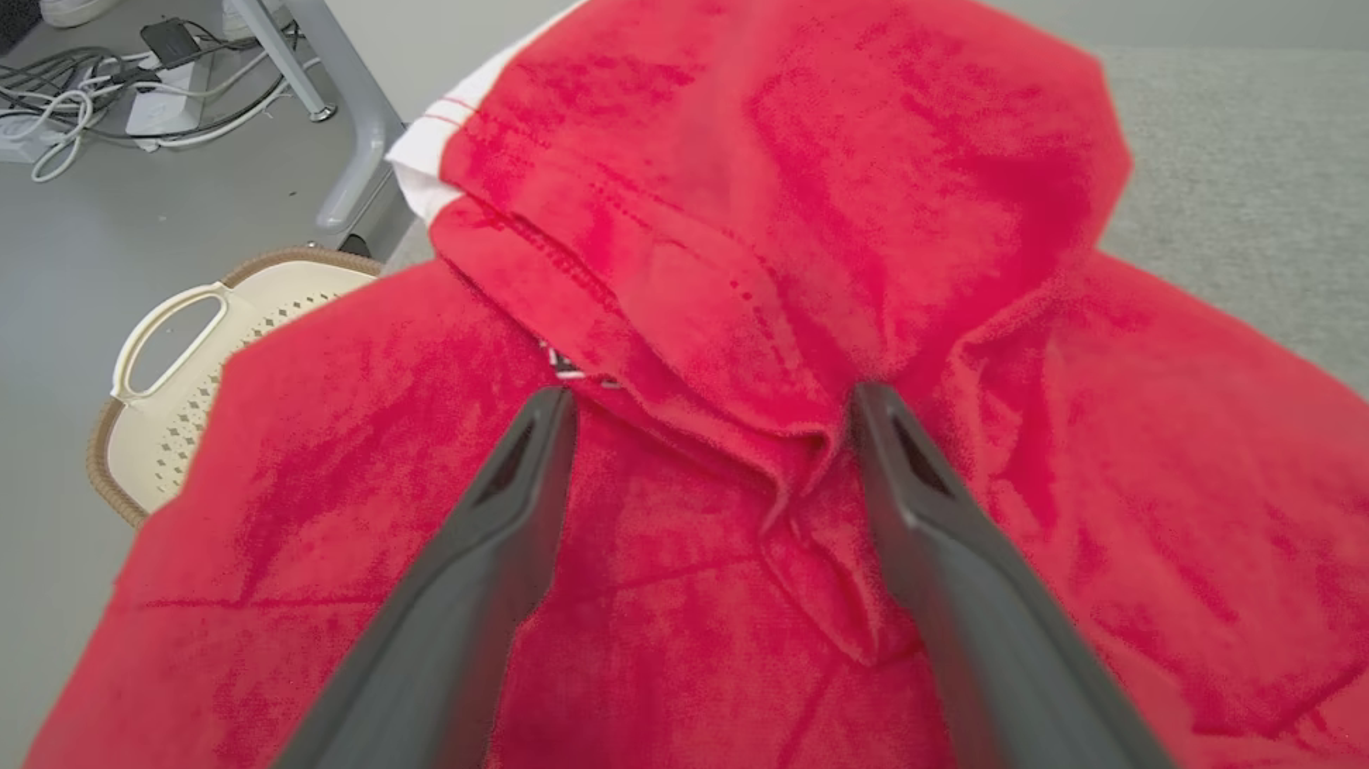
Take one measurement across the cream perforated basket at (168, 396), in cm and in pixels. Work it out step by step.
Physical size ~ 23.1 cm
Opposite edges: (91, 481), (304, 248)
Apparent size = sqrt((304 - 91)**2 + (481 - 248)**2) = 316 px
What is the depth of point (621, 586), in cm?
10.9
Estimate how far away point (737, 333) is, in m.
0.104
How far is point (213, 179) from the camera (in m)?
0.980
